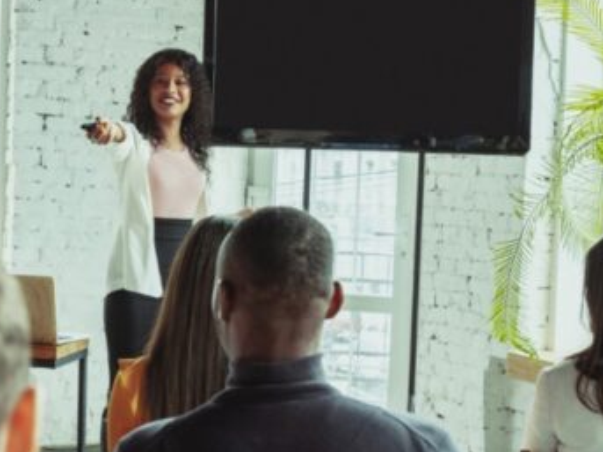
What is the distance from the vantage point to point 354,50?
368 cm

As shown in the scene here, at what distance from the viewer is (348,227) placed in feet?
20.0

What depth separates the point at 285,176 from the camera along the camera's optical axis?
6237 millimetres

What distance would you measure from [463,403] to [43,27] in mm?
2567

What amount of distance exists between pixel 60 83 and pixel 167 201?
134 cm

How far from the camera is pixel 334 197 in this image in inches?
241

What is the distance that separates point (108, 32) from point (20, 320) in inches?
193

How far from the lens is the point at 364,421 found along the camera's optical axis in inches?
64.5

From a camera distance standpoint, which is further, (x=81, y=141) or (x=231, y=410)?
(x=81, y=141)

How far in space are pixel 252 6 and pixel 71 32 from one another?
2.05 meters

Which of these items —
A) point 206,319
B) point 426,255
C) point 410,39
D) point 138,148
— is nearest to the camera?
point 206,319

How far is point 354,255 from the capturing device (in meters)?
6.05

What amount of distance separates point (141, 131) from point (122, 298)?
68 cm

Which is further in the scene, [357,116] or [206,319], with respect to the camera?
[357,116]

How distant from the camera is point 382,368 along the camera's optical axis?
6033 millimetres

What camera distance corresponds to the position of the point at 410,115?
3.65m

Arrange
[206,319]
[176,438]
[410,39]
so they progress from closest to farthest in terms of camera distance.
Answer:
[176,438], [206,319], [410,39]

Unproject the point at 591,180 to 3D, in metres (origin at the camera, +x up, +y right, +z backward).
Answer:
(0.17, 1.10, -4.48)

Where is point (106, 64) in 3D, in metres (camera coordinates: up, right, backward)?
(0.75, -0.91, -5.61)

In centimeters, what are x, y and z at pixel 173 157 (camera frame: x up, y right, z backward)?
(26, -49, -456)

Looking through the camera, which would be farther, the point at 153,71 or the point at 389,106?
the point at 153,71

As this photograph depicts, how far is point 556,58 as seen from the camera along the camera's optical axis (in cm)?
491

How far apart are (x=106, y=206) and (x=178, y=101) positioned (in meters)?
1.22
